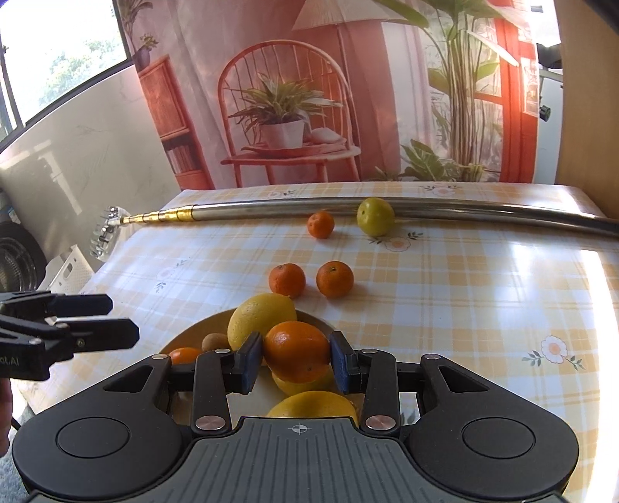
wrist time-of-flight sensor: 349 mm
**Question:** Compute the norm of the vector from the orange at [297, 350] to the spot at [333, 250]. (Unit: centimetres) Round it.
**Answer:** Approximately 24 centimetres.

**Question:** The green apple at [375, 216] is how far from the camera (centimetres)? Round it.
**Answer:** Approximately 33 centimetres.

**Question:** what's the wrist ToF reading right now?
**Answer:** The wrist time-of-flight sensor reads 349 mm.

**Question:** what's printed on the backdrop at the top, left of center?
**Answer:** It's a picture of a chair with a potted plant on it.

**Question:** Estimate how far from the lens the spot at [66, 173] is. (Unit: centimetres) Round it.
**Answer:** Approximately 100 centimetres.

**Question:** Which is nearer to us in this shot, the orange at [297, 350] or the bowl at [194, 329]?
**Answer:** The orange.

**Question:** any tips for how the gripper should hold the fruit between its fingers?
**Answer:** Squeeze just enough to keep it from slipping, since too much force could bruise it or split the skin.

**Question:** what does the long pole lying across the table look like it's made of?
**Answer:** It looks like shiny metal.

